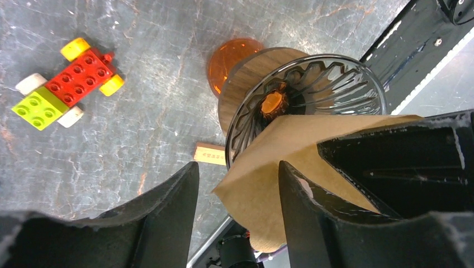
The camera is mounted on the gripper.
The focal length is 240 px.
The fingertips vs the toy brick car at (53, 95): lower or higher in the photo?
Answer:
lower
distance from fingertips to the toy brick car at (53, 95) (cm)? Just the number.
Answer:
23.4
